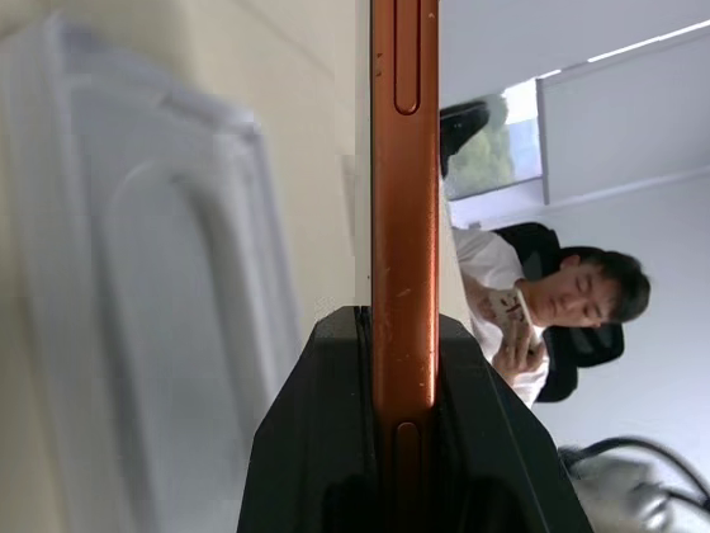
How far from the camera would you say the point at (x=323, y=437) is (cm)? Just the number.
6.0
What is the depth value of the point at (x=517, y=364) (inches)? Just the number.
39.6
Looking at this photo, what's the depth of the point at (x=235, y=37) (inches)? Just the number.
9.4
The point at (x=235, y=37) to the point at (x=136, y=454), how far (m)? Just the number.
0.194
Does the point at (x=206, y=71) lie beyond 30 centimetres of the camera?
no
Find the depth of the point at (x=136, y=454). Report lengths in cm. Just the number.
12.5
